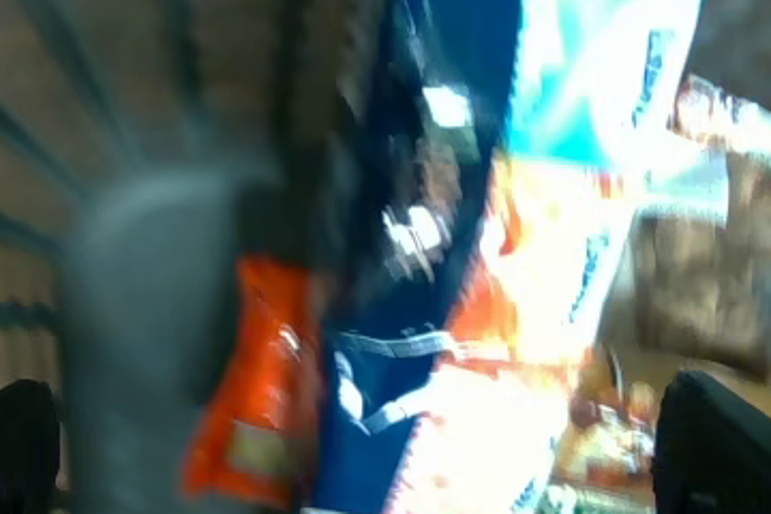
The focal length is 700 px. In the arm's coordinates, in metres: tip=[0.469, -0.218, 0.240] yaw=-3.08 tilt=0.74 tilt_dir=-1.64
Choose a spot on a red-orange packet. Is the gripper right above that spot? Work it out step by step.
Red-orange packet: pixel (255, 431)
Going straight down, the gripper lands at: (252, 388)
Gap right in the image ~ 0.001 m
Gap up in the image ~ -0.015 m
Image right, in the arm's axes = (cos(yaw), sin(yaw)) = (cos(-3.08), sin(-3.08)) = (-0.998, -0.062)
Image up, in the arm's axes = (-sin(yaw), cos(yaw)) = (0.062, -0.998)
Move = gap right * image right + gap up * image up = 0.001 * (-0.998, -0.062) + (-0.015) * (0.062, -0.998) = (-0.002, 0.015) m
Target = tip + move = (0.469, -0.218) + (-0.002, 0.015) = (0.467, -0.203) m
Distance to move = sqrt((-0.002)**2 + 0.015**2) = 0.015 m
Lined up (within 0.02 m)? 0.015 < 0.02, so yes
